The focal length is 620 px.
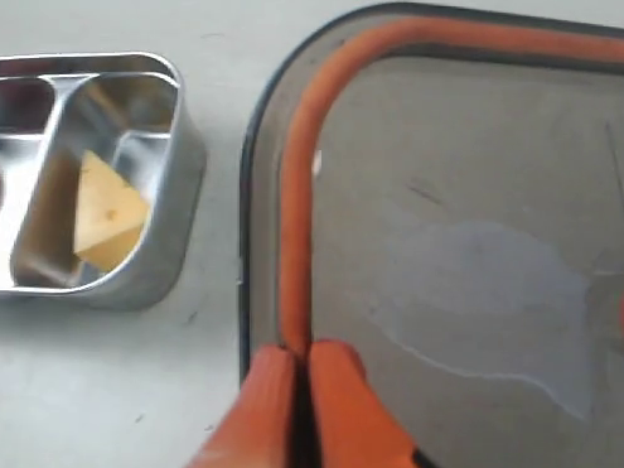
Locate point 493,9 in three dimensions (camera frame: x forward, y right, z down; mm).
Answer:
(394, 114, -141)

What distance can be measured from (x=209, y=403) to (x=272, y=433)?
244mm

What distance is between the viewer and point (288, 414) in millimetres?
91

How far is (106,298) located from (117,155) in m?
0.12

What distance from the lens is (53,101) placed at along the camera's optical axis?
0.40m

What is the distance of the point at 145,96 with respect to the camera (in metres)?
0.39

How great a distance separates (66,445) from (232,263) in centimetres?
12.8

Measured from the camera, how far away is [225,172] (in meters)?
0.38

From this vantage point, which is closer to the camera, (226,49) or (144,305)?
(144,305)

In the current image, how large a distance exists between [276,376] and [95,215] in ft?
0.91

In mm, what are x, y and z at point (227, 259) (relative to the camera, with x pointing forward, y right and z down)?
(352, -48, 14)

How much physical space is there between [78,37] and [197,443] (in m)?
0.32

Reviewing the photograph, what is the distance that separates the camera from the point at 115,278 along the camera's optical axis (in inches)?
11.65

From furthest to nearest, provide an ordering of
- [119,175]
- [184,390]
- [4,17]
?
[4,17]
[119,175]
[184,390]

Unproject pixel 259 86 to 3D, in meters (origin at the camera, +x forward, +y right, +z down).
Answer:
(0.405, -0.035, -0.097)

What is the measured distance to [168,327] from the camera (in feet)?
1.12

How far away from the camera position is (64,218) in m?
0.37

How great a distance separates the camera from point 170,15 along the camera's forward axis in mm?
458

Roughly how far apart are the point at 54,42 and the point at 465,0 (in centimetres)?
30.4

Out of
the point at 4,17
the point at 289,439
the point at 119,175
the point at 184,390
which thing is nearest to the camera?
the point at 289,439

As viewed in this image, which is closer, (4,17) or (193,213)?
(193,213)

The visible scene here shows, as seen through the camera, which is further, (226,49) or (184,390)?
(226,49)

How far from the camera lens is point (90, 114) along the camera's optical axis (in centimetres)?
38.9
